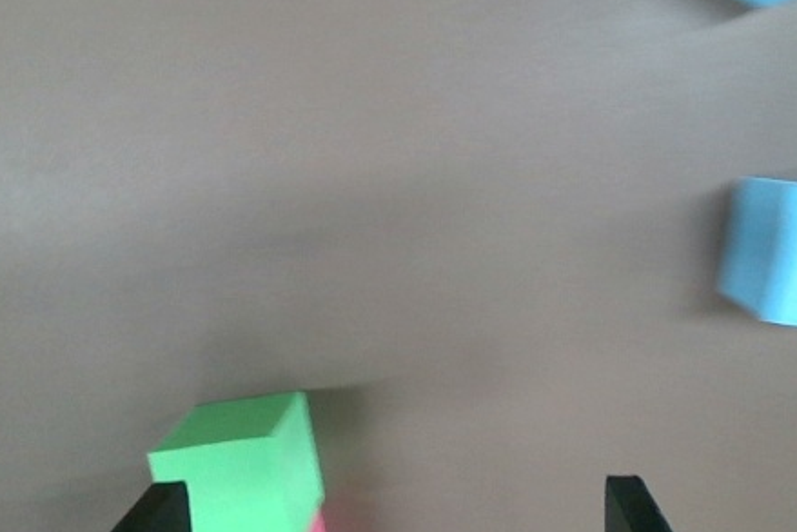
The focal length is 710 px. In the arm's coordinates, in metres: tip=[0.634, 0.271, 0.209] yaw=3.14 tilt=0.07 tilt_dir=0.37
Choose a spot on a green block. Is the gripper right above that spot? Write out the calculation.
Green block: pixel (245, 460)
Going straight down, the gripper lands at: (444, 294)
Gap right in the image ≈ -0.090 m
Gap up in the image ≈ -0.065 m
Image right, in the arm's axes = (cos(yaw), sin(yaw)) = (cos(3.14), sin(3.14)) = (-1.000, 0.002)
Image up, in the arm's axes = (-sin(yaw), cos(yaw)) = (-0.002, -1.000)
Move = gap right × image right + gap up × image up = -0.090 × (-1.000, 0.002) + (-0.065) × (-0.002, -1.000) = (0.090, 0.065) m
New position = tip + move = (0.634, 0.271) + (0.090, 0.065) = (0.724, 0.336) m
Distance to move = √(0.090² + 0.065²) = 0.111 m
Lined up (within 0.02 m)? 0.111 ≥ 0.02, so no
